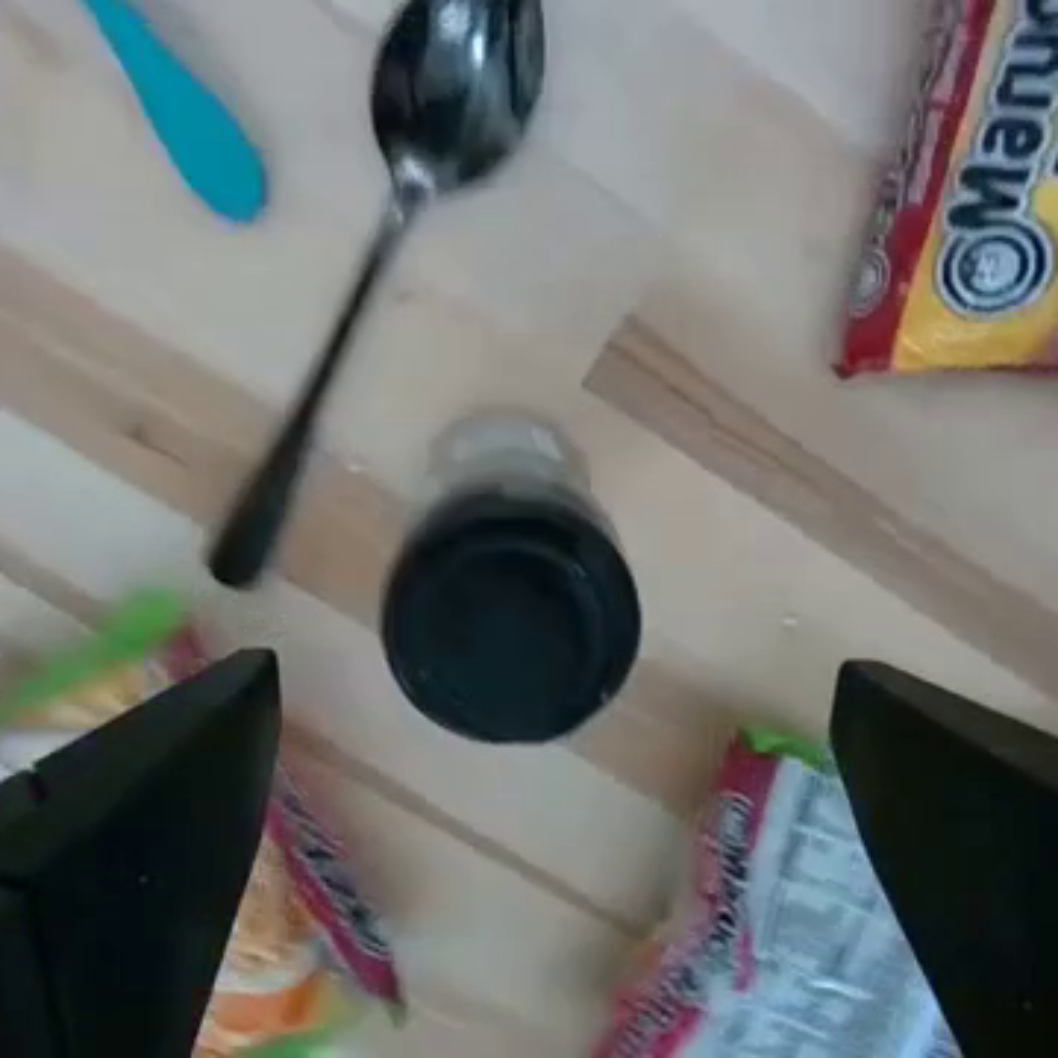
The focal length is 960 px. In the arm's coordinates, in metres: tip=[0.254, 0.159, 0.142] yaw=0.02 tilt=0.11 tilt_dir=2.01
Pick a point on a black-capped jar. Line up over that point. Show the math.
Black-capped jar: at (509, 601)
Where the gripper would land: (552, 571)
Offset right in the image ≈ -0.007 m
Offset up in the image ≈ -0.005 m
Image right, in the arm's axes = (cos(yaw), sin(yaw)) = (cos(0.02), sin(0.02)) = (1.000, 0.020)
Image up, in the arm's axes = (-sin(yaw), cos(yaw)) = (-0.020, 1.000)
Move = offset right × image right + offset up × image up = -0.007 × (1.000, 0.020) + (-0.005) × (-0.020, 1.000) = (-0.007, -0.005) m
Target = tip + move = (0.254, 0.159) + (-0.007, -0.005) = (0.247, 0.154) m
Length of the move = √((-0.007)² + (-0.005)²) = 0.009 m
Lined up before the move (within 0.02 m)? 0.009 < 0.02, so yes
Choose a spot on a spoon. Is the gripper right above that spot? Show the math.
Spoon: at (389, 251)
Where the gripper would land: (552, 571)
Offset right in the image ≈ -0.040 m
Offset up in the image ≈ 0.054 m
Image right, in the arm's axes = (cos(yaw), sin(yaw)) = (cos(0.02), sin(0.02)) = (1.000, 0.020)
Image up, in the arm's axes = (-sin(yaw), cos(yaw)) = (-0.020, 1.000)
Move = offset right × image right + offset up × image up = -0.040 × (1.000, 0.020) + 0.054 × (-0.020, 1.000) = (-0.041, 0.053) m
Target = tip + move = (0.254, 0.159) + (-0.041, 0.053) = (0.213, 0.212) m
Length of the move = √((-0.041)² + 0.053²) = 0.067 m
Lined up (within 0.02 m)? 0.067 ≥ 0.02, so no
